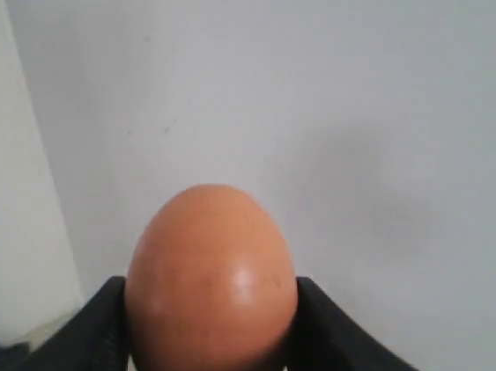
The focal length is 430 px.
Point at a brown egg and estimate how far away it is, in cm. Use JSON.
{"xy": [212, 294], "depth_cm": 9.0}
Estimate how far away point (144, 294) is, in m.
0.096
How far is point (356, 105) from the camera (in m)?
0.456
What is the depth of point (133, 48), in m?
0.648
